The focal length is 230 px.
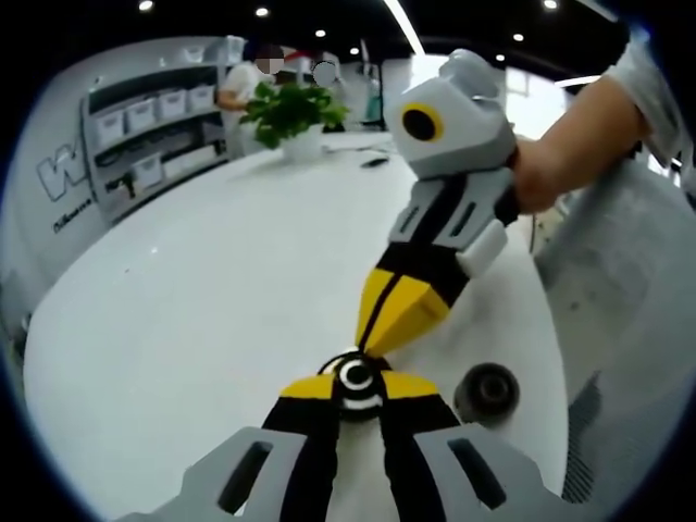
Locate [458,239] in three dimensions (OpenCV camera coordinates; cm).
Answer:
(5.1, -1.4, 10.7)

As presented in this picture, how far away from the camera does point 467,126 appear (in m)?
0.101

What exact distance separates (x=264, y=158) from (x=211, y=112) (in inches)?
62.87

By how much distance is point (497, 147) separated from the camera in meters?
0.103

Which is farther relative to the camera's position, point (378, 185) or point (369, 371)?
point (378, 185)

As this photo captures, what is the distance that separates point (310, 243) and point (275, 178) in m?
0.383

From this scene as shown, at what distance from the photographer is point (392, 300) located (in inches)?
4.59

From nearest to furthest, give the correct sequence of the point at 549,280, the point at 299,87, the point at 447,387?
the point at 447,387 → the point at 549,280 → the point at 299,87

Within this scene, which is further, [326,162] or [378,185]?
[326,162]

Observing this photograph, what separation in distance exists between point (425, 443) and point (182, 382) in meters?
0.181

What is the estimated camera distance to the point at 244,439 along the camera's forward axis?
0.049 m

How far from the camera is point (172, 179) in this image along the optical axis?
1560mm

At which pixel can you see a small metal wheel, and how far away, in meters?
(356, 378), 0.121 meters

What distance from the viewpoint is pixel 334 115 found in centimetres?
63.5

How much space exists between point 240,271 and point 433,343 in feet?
0.695

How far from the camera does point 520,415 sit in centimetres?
10.0

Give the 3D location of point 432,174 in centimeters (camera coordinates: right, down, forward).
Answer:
(5.6, -6.8, 15.4)

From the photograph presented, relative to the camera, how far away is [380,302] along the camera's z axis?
12.8 centimetres
